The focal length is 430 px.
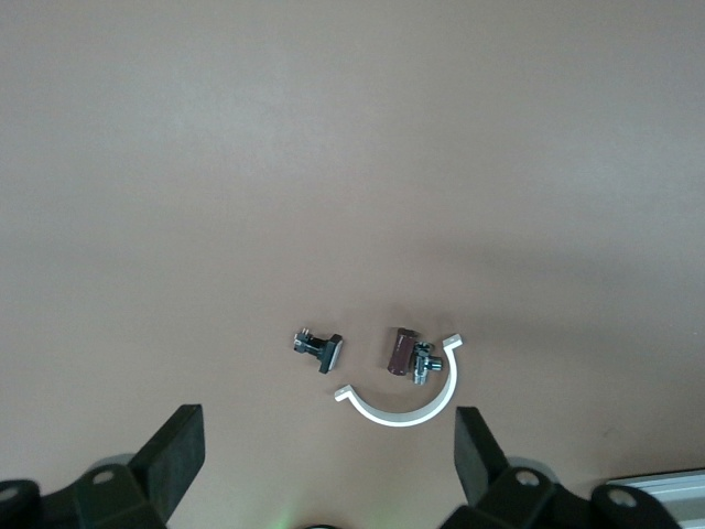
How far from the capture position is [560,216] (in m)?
0.565

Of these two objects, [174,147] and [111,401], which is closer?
[174,147]

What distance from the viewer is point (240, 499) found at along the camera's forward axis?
0.686 meters

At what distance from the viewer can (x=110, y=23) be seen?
1.780ft

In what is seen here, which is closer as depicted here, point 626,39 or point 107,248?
point 626,39

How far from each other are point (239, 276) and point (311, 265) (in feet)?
0.342

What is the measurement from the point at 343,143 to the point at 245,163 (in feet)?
0.441

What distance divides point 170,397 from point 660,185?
754 mm

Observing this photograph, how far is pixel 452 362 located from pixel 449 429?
121 mm

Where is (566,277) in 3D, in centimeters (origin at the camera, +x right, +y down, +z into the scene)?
(28.9, 1.1, 58.2)

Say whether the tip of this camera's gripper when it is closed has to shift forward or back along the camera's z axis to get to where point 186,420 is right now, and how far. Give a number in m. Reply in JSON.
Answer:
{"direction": "back", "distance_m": 0.028}

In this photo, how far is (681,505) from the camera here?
618mm

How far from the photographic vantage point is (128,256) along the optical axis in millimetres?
608

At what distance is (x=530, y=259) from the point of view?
57.9cm

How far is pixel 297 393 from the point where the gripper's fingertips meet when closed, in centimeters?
49.8

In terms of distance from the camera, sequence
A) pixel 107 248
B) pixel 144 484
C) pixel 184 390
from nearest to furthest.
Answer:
pixel 144 484 → pixel 107 248 → pixel 184 390

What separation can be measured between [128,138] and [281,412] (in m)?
0.447

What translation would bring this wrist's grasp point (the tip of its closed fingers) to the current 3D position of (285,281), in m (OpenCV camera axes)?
(-0.089, -0.045, 0.440)

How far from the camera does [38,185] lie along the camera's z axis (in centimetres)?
59.3

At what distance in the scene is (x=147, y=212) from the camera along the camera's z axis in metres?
0.593

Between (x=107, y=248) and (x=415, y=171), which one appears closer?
(x=415, y=171)

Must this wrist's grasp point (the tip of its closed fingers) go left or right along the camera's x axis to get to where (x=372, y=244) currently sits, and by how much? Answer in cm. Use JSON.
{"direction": "right", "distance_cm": 3.3}

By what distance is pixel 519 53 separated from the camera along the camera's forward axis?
1.722 feet

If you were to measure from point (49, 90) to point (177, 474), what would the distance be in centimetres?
63.7

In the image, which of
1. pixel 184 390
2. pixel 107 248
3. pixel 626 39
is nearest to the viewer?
pixel 626 39

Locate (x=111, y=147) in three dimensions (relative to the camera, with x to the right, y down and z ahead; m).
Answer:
(-0.332, -0.166, 0.576)

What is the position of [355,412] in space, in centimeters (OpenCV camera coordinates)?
(-0.1, 21.6, 64.2)
